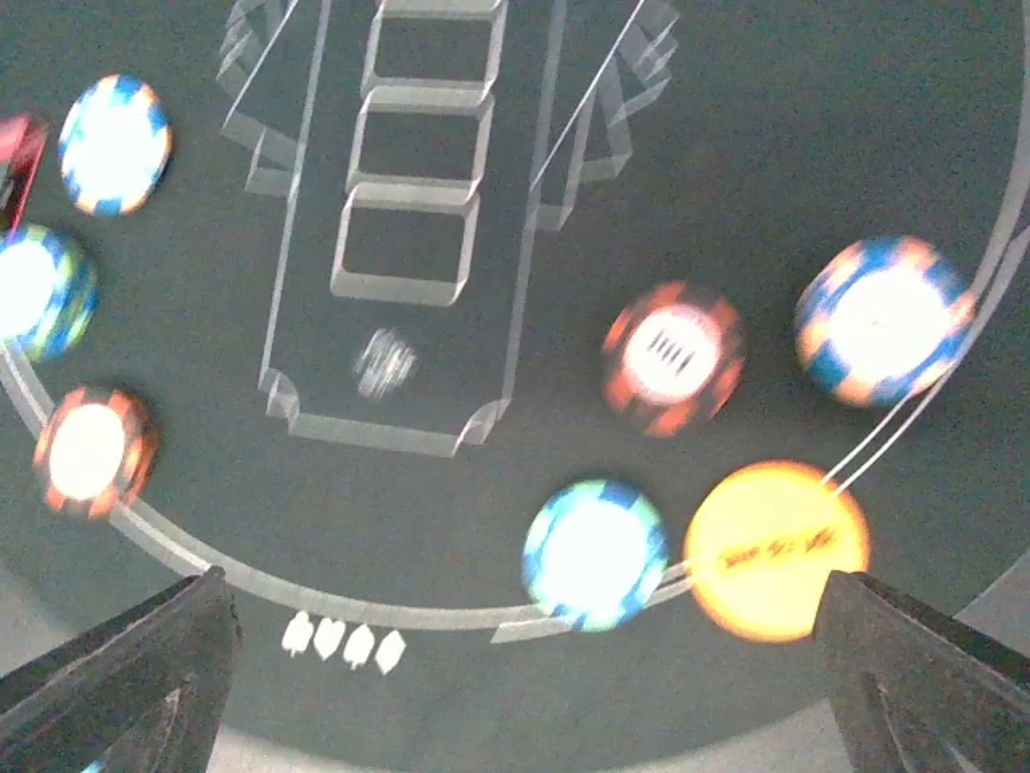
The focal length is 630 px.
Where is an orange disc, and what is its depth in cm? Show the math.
Pixel: (766, 538)
Edge pixels: (711, 618), (829, 483)
Apparent span = sqrt((829 - 711)^2 + (618 - 483)^2) = 179 px
Physical span ≈ 5.3 cm
Distance = focal length * physical span / apparent span = 630 * 5.3 / 179 = 18.7 cm
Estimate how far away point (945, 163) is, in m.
0.190
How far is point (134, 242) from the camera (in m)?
0.231
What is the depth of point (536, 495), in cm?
20.0
